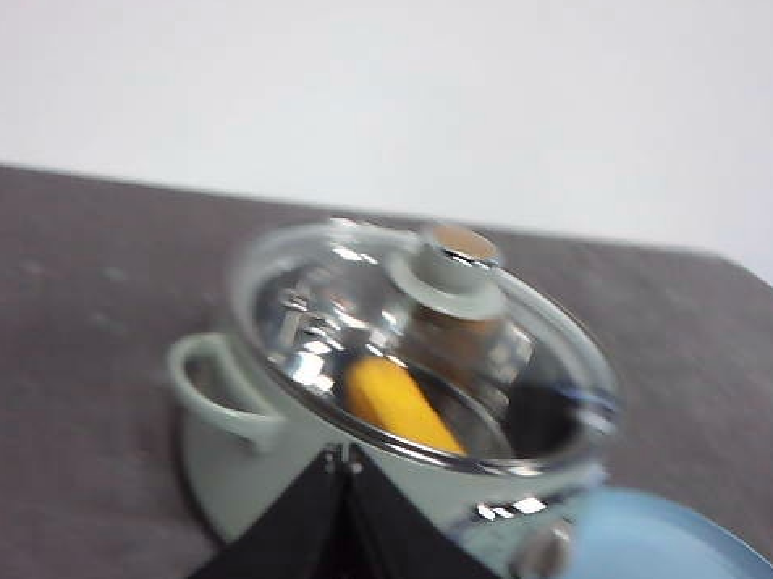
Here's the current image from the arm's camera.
The gripper needs to line up with the yellow corn at (398, 405); what side-to-side move does that take in centimetres? Number only. Positive means right.
+3.5

By how much should the gripper move forward to bring its tips level with the yellow corn at (398, 405) in centimetres? Number only.
29.2

